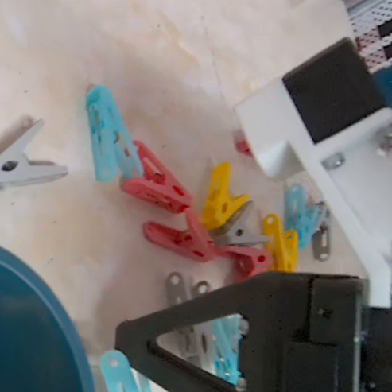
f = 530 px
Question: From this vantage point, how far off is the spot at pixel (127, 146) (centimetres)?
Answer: 32.7 centimetres

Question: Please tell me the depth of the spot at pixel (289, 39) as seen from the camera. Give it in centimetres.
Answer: 63.4 centimetres

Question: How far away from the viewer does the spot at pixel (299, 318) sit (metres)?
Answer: 0.208 metres

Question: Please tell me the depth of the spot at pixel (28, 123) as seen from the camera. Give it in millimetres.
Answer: 280 millimetres

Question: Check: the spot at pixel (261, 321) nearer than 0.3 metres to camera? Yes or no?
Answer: yes

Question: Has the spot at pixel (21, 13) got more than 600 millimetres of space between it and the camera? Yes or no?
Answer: no

